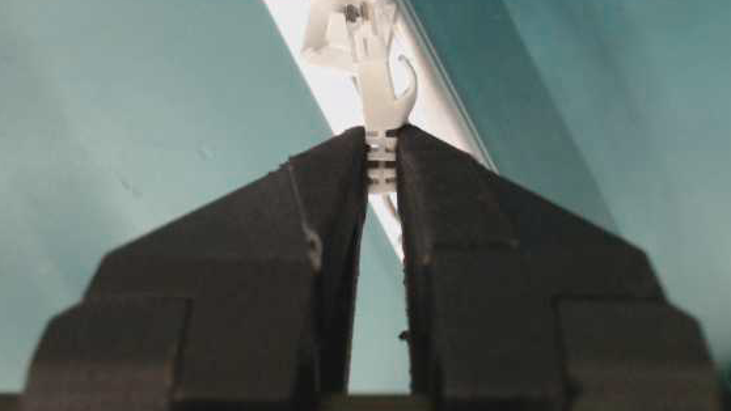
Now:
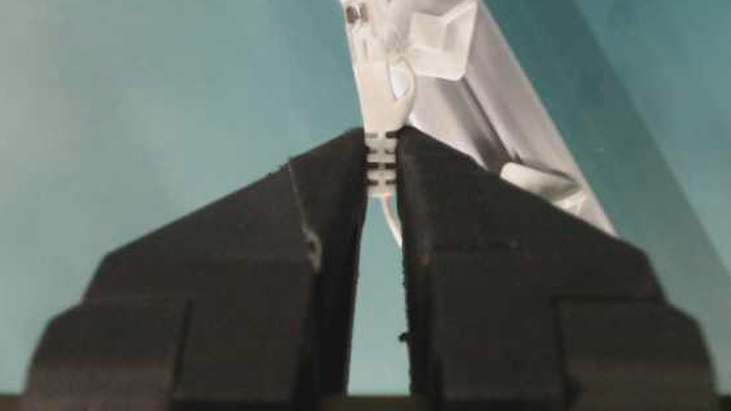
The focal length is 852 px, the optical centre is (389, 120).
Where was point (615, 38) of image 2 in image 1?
out of view
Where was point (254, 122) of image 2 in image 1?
out of view
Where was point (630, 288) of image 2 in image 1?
on the gripper
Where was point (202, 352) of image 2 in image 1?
on the gripper
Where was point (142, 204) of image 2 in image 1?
out of view
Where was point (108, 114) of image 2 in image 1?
out of view
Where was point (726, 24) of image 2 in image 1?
out of view
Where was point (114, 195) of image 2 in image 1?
out of view
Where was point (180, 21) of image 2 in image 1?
out of view
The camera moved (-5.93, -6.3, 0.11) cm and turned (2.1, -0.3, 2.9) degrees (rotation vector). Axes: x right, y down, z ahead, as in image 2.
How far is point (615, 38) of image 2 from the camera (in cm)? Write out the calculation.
Match in image 1: out of view, so can't triangulate
Depth by eye ≈ 22.6 cm
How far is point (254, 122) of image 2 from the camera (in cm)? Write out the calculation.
Match in image 1: out of view, so can't triangulate
Depth by eye ≈ 23.7 cm
